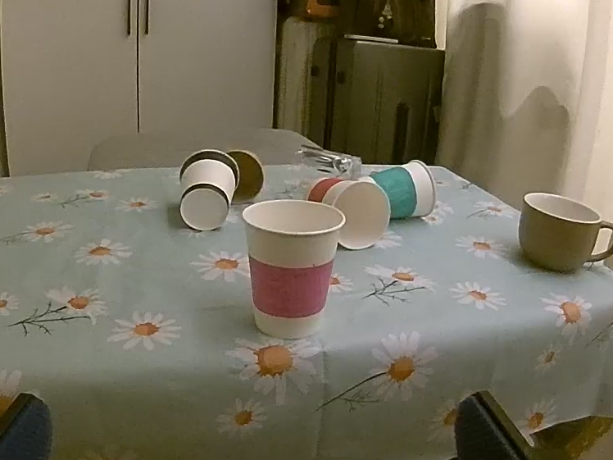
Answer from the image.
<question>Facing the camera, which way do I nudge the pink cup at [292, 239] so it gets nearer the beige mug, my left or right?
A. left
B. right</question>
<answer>A.</answer>
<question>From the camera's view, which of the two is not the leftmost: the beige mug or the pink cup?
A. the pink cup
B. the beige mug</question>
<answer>B.</answer>
